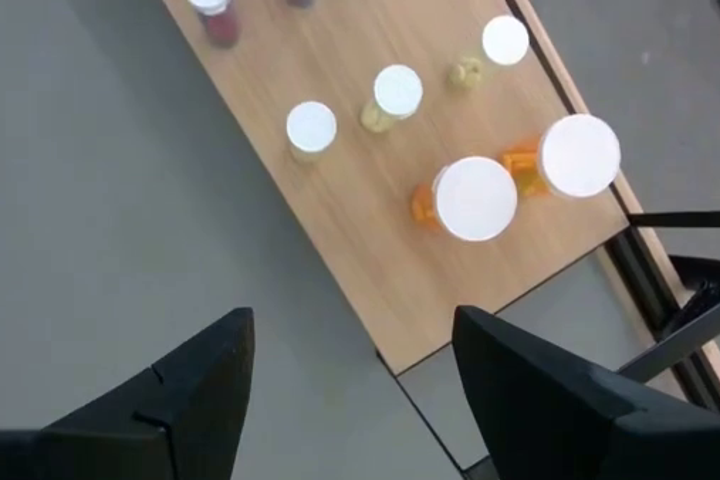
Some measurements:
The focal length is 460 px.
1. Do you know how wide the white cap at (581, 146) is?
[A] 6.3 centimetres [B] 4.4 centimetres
[B]
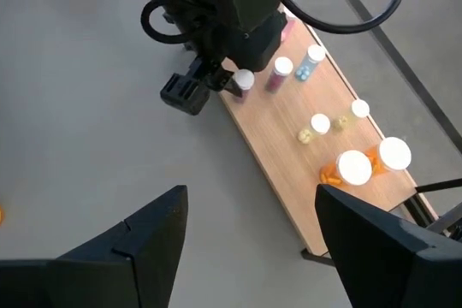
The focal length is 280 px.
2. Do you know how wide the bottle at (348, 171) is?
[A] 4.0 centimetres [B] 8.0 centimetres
[A]
